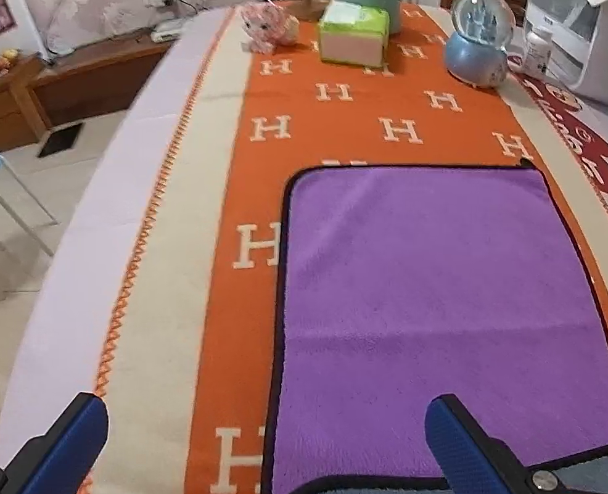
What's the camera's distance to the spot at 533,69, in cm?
Approx. 54.7 centimetres

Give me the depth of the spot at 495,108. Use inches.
Approx. 18.4 inches

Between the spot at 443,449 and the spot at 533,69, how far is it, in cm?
Approx. 70.7 centimetres

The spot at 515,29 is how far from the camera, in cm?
Approx. 75.5 centimetres

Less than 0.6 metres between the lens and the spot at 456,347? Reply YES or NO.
YES

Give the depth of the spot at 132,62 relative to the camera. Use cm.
Approx. 169.9 centimetres

